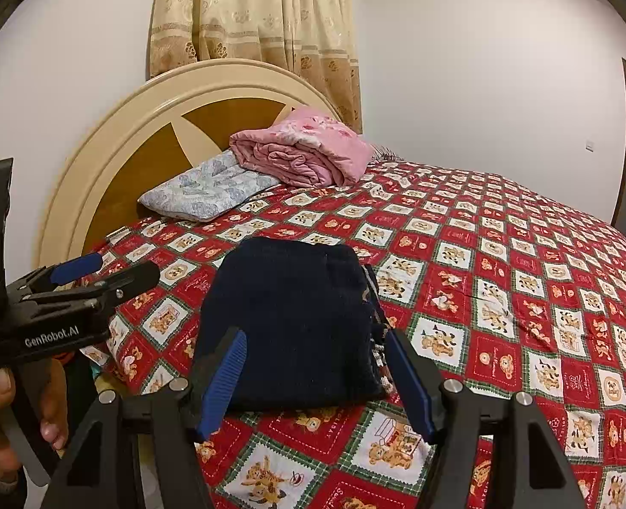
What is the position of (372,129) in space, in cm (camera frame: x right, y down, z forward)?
(47.2, -100.1, 189.7)

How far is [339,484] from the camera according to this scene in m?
0.17

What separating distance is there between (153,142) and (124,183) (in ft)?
0.56

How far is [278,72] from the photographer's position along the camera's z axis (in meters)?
1.05

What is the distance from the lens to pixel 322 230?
2.041 feet

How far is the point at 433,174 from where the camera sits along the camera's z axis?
115.3 centimetres

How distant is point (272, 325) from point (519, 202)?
3.758 feet

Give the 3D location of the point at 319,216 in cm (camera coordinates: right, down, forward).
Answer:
(1.7, -10.0, 68.4)

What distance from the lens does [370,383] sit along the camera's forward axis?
22.7 cm

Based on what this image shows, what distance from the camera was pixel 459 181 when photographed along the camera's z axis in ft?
3.50

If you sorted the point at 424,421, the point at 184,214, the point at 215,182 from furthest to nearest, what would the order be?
the point at 215,182 → the point at 184,214 → the point at 424,421

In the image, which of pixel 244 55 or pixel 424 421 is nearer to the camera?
pixel 424 421

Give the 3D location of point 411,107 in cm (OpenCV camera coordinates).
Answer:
(77.0, -116.3, 173.6)

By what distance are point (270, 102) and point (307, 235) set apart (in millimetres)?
846

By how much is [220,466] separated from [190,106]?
1032 mm

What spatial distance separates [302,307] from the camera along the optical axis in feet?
1.01

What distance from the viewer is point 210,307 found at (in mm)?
309

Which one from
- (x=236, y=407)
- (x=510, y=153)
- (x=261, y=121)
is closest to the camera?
(x=236, y=407)

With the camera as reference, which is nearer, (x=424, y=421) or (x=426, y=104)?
(x=424, y=421)

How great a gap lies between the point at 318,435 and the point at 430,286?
30.9cm

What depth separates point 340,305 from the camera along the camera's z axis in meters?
0.30

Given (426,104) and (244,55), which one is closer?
(244,55)

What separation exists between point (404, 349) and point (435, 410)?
0.03 metres
